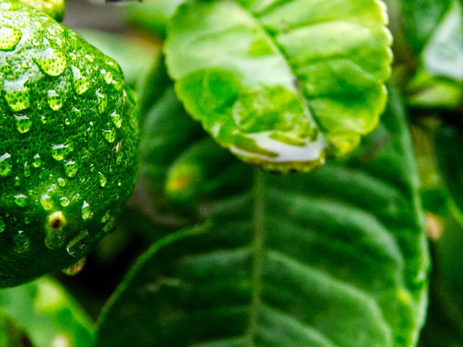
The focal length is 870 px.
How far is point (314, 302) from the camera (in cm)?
17.3
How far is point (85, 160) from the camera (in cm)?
13.3
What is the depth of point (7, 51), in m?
0.127
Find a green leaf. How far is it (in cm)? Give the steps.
Location: (285, 61)
Edge pixels: (182, 101), (387, 18)
Size in the image = √((387 - 182)² + (101 - 18)²) = 221 px
Physical size ≈ 3.8 cm
Depth = focal length × physical size / size in the image = 870 × 3.8 / 221 = 15.0 cm
